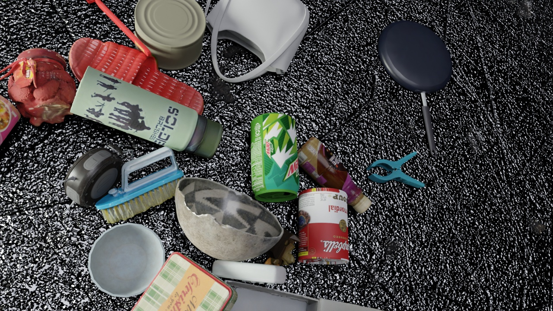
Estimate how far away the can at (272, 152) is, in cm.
70.3
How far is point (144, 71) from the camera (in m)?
0.662
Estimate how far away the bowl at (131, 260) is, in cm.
59.7
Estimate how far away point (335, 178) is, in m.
0.709
